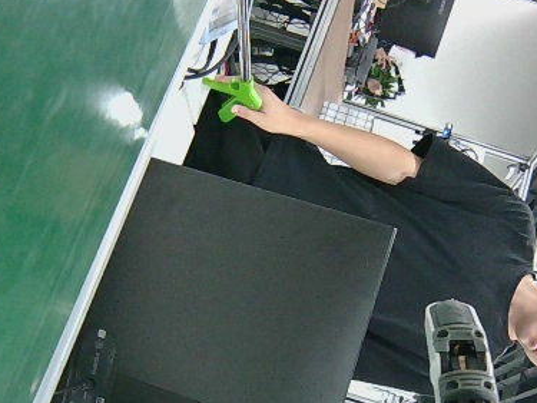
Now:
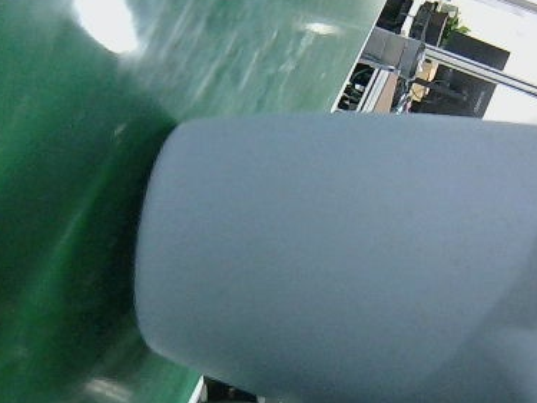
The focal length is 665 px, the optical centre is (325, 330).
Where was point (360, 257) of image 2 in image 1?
out of view
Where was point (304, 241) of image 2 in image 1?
out of view
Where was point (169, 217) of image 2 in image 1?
out of view
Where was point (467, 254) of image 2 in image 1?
out of view
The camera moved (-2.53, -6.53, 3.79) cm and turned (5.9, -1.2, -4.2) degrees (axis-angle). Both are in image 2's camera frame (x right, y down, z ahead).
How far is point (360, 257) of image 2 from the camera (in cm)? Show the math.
In image 1: out of view, so can't triangulate
Estimated depth ≈ 10.7 cm
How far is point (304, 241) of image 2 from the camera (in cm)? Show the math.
In image 1: out of view, so can't triangulate
Estimated depth ≈ 10.9 cm
